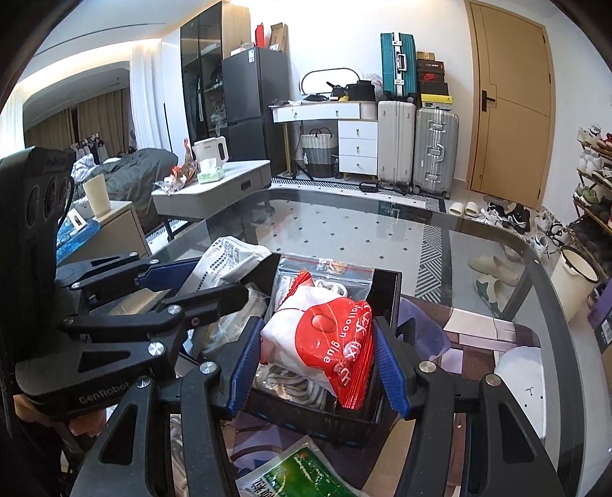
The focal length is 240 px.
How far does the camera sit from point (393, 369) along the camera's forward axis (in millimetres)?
78

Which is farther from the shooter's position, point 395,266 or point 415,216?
point 415,216

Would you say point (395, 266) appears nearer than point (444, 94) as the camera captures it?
Yes

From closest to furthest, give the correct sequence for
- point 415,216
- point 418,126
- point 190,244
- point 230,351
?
point 230,351 → point 190,244 → point 415,216 → point 418,126

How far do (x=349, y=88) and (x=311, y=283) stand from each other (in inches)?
82.63

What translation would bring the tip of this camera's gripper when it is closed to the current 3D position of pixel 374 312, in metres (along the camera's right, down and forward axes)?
(0.047, 0.004, 0.062)

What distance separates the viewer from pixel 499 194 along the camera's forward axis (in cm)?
178.8

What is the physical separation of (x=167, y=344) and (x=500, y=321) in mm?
310

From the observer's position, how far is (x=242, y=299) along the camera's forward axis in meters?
0.14

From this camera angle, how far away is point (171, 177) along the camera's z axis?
1144 millimetres

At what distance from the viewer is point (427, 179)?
1.67 meters

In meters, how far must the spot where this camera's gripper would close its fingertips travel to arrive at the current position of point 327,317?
0.02

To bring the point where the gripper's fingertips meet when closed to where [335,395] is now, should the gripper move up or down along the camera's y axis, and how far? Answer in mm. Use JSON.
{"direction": "down", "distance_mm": 25}

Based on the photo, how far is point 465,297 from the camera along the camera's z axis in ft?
0.82

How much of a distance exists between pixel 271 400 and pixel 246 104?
253.1 cm

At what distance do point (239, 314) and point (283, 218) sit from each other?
0.32 meters

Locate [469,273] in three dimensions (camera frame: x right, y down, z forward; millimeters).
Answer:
(223, 13, 292)

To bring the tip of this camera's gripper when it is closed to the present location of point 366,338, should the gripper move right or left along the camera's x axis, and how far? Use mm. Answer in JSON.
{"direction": "right", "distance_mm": 22}

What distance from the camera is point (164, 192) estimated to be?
1081 mm

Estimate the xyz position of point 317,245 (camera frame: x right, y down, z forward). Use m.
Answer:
(0.000, -0.031, 0.367)

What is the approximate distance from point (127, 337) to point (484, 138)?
100.80 inches

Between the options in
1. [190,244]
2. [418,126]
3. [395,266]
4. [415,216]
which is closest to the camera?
[395,266]

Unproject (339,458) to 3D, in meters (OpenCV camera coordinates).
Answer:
(0.016, 0.138, 0.124)

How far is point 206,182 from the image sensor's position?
1.06 m

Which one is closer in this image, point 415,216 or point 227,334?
point 227,334

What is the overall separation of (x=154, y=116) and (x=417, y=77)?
3385mm

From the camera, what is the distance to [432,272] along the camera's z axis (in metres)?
0.30
